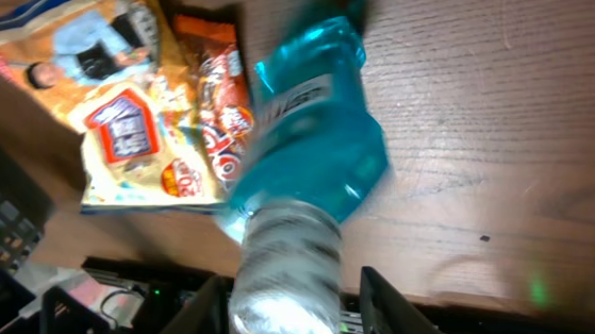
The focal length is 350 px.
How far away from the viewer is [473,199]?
0.272m

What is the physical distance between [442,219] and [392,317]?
254 mm

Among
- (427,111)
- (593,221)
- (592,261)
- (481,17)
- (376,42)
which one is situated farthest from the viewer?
(592,261)

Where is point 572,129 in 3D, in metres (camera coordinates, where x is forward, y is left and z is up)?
(0.214, -0.166, 0.023)

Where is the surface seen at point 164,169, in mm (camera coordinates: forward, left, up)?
(289, 113, -2)

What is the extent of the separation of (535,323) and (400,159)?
9.95 inches

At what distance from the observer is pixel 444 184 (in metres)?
0.271

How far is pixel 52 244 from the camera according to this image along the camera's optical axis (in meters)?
0.632

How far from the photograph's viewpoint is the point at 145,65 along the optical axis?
0.711ft

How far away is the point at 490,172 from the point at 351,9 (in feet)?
0.498

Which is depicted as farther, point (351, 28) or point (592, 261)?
point (592, 261)

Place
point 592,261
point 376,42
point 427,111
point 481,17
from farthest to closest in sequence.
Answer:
point 592,261, point 427,111, point 376,42, point 481,17

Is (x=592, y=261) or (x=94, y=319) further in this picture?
(x=94, y=319)

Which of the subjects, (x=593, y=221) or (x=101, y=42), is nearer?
(x=101, y=42)

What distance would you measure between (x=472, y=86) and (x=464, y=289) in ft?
0.763

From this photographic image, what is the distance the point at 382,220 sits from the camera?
31.9 centimetres

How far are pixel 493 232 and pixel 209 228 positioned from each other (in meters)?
0.300

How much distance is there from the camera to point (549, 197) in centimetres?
25.2

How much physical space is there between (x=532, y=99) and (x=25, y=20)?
31.1 cm

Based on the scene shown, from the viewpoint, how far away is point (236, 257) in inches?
17.71

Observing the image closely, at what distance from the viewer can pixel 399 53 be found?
8.37 inches

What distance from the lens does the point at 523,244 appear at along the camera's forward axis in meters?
0.289

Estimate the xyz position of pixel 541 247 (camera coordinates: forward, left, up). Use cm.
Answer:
(28.5, -19.8, -6.6)
